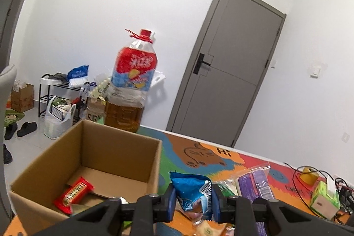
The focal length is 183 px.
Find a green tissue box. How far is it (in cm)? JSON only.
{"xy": [325, 199], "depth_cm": 42.8}
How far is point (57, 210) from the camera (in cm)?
19.4
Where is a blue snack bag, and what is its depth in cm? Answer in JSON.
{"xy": [194, 194], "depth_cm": 13.5}
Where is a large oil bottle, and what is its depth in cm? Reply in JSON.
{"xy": [131, 84], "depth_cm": 42.0}
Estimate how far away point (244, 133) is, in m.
2.082
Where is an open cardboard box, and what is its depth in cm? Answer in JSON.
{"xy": [123, 138], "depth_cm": 29.5}
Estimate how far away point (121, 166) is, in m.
0.317
